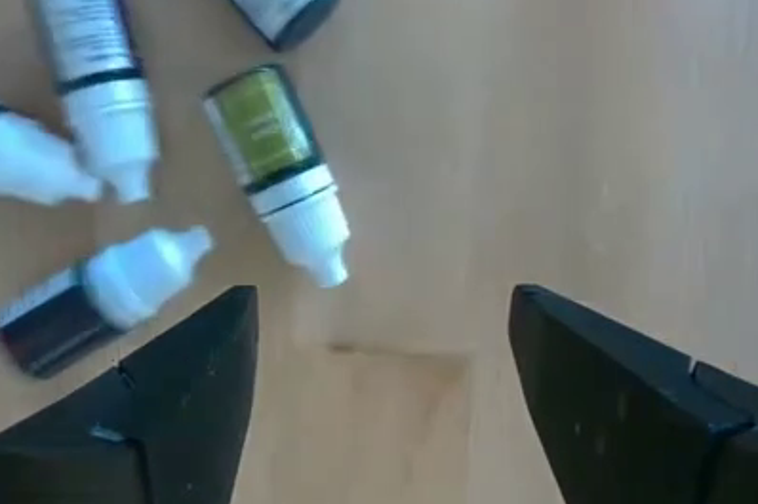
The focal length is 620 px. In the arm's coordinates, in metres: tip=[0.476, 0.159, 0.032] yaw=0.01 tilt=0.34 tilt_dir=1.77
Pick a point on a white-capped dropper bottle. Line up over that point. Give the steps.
White-capped dropper bottle: pixel (82, 309)
Where the gripper would land: (397, 289)
Gap right in the picture ≈ -0.066 m
Gap up in the picture ≈ -0.001 m
Picture right, in the arm's axes = (cos(yaw), sin(yaw)) = (cos(0.01), sin(0.01)) = (1.000, 0.010)
Picture up, in the arm's axes = (-sin(yaw), cos(yaw)) = (-0.010, 1.000)
Move = gap right * picture right + gap up * picture up = -0.066 * (1.000, 0.010) + (-0.001) * (-0.010, 1.000) = (-0.066, -0.002) m
Goal = tip + move = (0.476, 0.159) + (-0.066, -0.002) = (0.410, 0.157) m
Distance to move = sqrt((-0.066)^2 + (-0.002)^2) = 0.066 m
Lined up to begin with (within 0.02 m)? 0.066 >= 0.02, so no
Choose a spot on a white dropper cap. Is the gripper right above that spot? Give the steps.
White dropper cap: pixel (307, 227)
Where the gripper would land: (397, 289)
Gap right in the picture ≈ -0.019 m
Gap up in the picture ≈ 0.015 m
Picture right, in the arm's axes = (cos(yaw), sin(yaw)) = (cos(0.01), sin(0.01)) = (1.000, 0.010)
Picture up, in the arm's axes = (-sin(yaw), cos(yaw)) = (-0.010, 1.000)
Move = gap right * picture right + gap up * picture up = -0.019 * (1.000, 0.010) + 0.015 * (-0.010, 1.000) = (-0.019, 0.015) m
Goal = tip + move = (0.476, 0.159) + (-0.019, 0.015) = (0.457, 0.174) m
Distance to move = sqrt((-0.019)^2 + 0.015^2) = 0.024 m
Lined up (within 0.02 m)? 0.024 >= 0.02, so no
